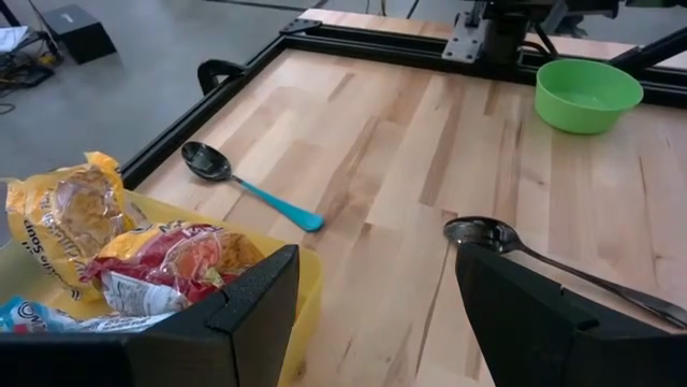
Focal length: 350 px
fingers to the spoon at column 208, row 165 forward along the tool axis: 297 mm
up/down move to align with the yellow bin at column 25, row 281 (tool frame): Down 111 mm
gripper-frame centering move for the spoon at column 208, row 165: Left 173 mm and down 48 mm
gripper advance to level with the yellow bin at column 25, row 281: 153 mm
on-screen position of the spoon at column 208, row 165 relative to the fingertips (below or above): Above
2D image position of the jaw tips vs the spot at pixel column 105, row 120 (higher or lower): Lower
